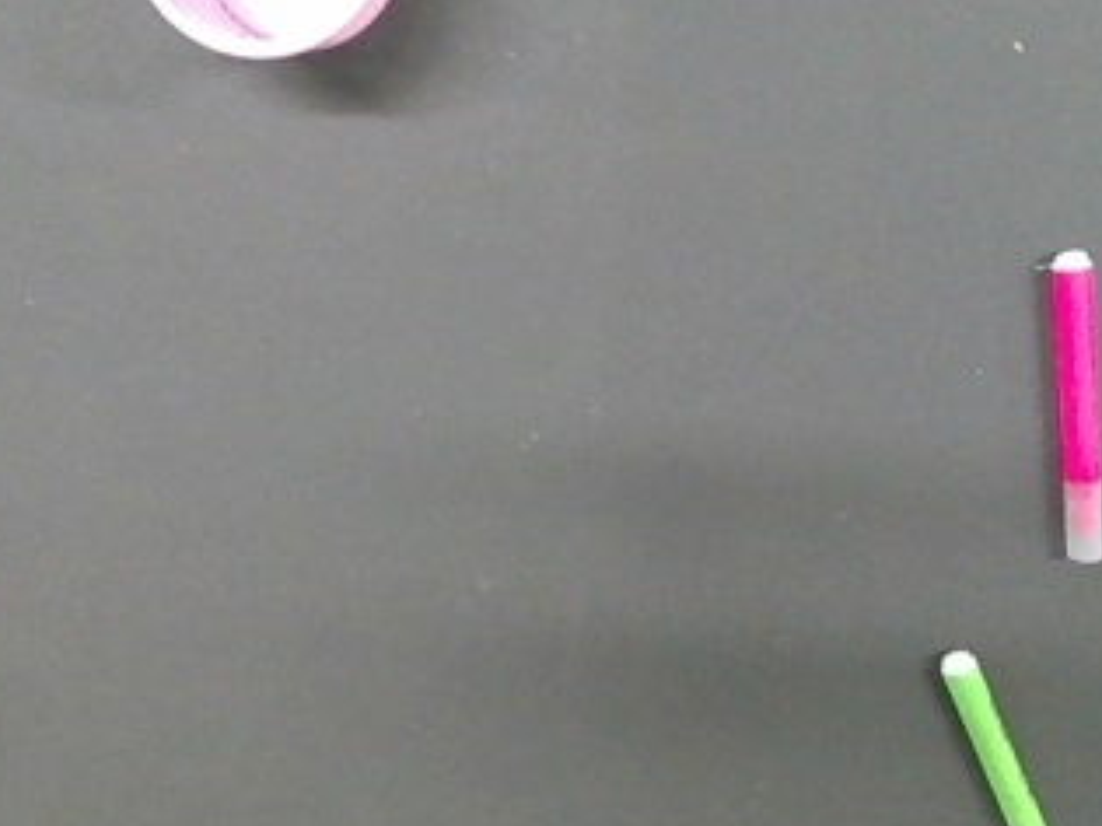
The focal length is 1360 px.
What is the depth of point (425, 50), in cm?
54.6
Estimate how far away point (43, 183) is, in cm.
57.0
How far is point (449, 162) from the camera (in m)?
0.56
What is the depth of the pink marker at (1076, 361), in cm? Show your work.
True span ~ 13.4 cm
Endpoints: (1071, 250), (1086, 561)
Span in the image = sqrt((1086 - 1071)**2 + (561 - 250)**2) = 311 px
Depth = focal length * true span / span in the image = 1360 * 13.4 / 311 = 58.6 cm
